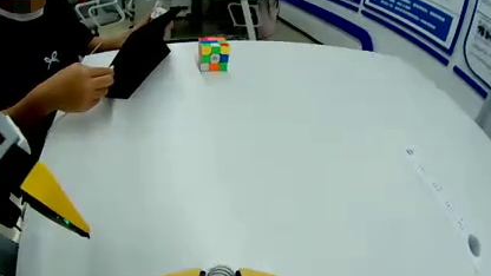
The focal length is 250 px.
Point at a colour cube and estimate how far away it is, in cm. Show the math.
Position in the image: (213, 47)
Edge pixels: (198, 54), (229, 54)
Span in pixels = 229 - 198 = 31 px
Real span ≈ 6.0 cm
Distance = focal length * real span / span in pixels = 250 * 6.0 / 31 = 48.4 cm
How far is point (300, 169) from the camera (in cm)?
30.6
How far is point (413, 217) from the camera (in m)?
0.254
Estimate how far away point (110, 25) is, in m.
2.006
